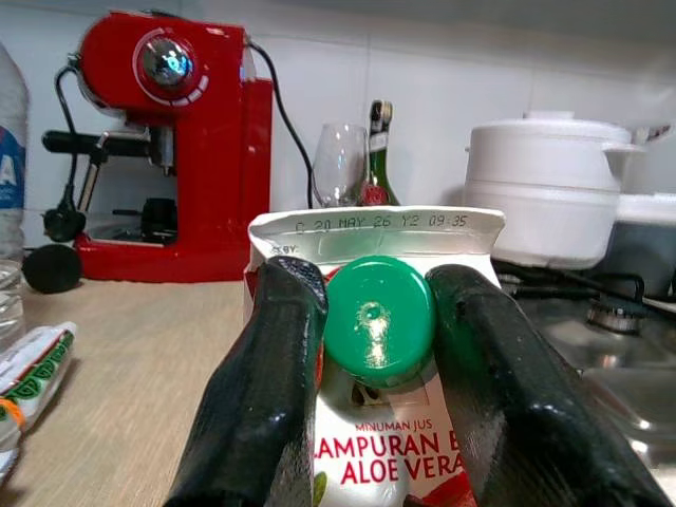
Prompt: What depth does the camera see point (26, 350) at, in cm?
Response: 21.3 centimeters

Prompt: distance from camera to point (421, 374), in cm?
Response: 10.0 centimeters

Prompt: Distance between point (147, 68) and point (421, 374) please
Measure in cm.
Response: 44.0 centimeters

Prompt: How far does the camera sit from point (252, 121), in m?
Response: 0.478 meters

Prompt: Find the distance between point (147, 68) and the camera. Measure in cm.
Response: 42.7 centimeters

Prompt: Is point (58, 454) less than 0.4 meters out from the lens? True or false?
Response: True

